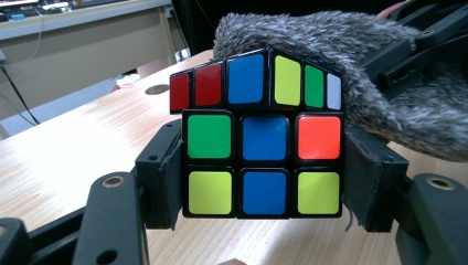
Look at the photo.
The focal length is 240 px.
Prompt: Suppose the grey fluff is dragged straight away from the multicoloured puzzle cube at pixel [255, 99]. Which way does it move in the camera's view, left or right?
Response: right

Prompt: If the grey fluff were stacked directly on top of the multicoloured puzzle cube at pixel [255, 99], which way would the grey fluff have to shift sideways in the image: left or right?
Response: left

